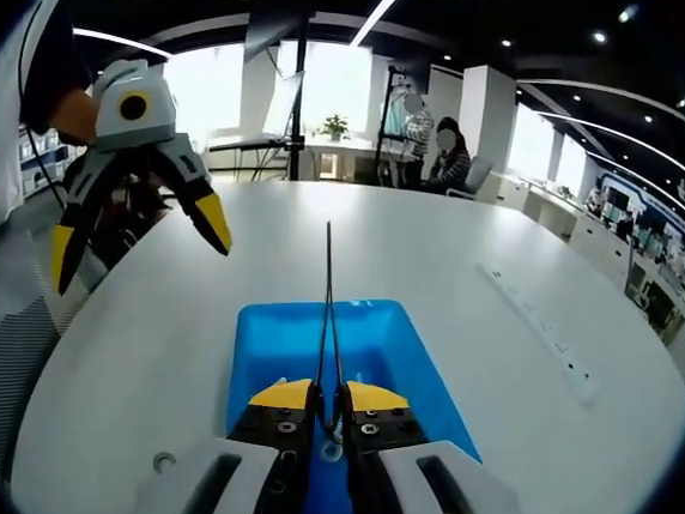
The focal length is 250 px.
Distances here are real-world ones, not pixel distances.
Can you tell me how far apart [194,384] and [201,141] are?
14.782 ft

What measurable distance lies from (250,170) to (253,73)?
171.1cm

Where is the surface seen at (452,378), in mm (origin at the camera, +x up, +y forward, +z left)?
(-105, 189, -98)

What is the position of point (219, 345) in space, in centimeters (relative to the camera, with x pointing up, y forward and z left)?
(-7.7, 19.2, 10.7)

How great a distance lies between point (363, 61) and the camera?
10.376 ft

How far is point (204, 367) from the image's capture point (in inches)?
6.65

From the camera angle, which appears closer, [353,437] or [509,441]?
[353,437]

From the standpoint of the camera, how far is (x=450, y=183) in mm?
1871

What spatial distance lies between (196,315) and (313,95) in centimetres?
400.3

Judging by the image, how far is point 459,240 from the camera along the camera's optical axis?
46.6 cm

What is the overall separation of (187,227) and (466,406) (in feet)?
1.55

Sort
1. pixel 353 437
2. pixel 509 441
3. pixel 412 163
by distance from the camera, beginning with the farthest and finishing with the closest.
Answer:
pixel 412 163 > pixel 509 441 > pixel 353 437

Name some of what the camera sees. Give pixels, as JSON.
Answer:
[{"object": "thin tweezers", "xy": [329, 300]}]

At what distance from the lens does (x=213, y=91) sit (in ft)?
10.20

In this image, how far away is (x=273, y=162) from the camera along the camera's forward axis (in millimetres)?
3633

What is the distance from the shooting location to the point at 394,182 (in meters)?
2.23

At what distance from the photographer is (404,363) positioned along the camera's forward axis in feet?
0.55

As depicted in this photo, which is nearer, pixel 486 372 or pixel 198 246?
pixel 486 372
